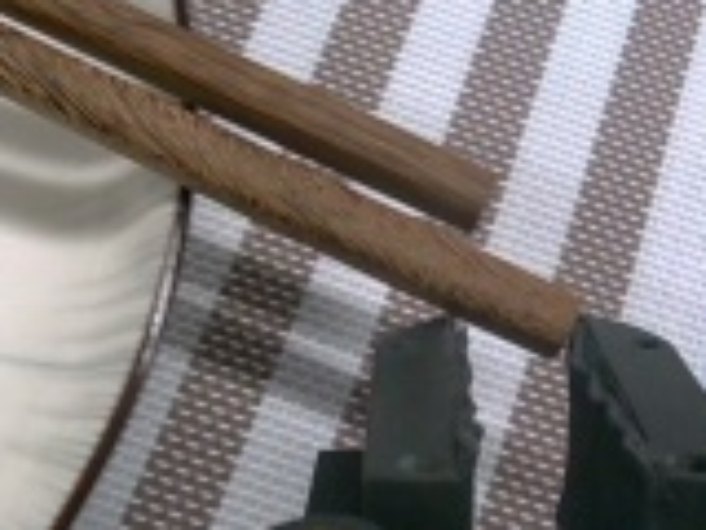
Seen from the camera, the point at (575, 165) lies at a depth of 15.2 cm.
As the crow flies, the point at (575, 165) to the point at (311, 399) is 5.6 cm.
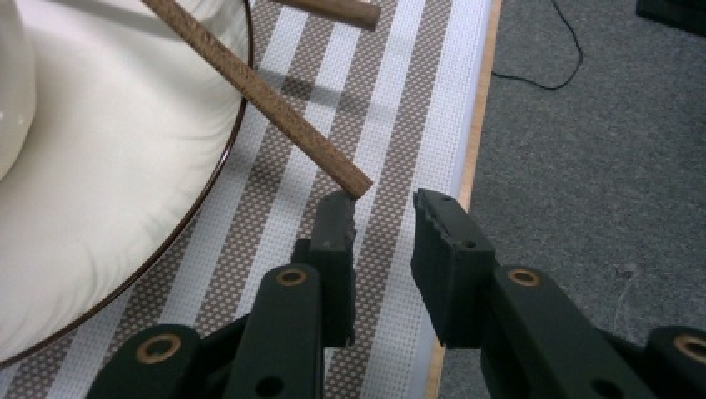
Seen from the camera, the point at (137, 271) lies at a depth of 8.7 cm.
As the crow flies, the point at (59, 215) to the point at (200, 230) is 4.3 cm.
